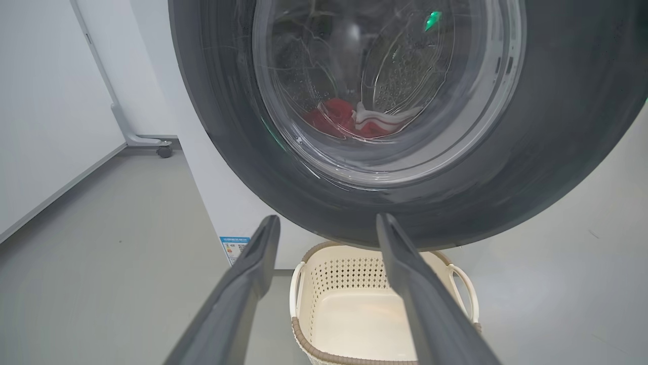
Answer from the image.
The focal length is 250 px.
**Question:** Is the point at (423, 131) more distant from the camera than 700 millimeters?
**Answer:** No.

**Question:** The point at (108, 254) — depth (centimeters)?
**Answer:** Roughly 48.5 centimeters.

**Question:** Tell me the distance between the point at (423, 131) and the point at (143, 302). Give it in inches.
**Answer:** Somewhere around 21.8 inches.

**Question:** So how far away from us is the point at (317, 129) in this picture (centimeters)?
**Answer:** I'd estimate 37.5 centimeters.

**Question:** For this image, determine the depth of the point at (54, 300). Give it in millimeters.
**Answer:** It's 401 millimeters away.

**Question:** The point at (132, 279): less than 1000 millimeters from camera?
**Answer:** Yes.

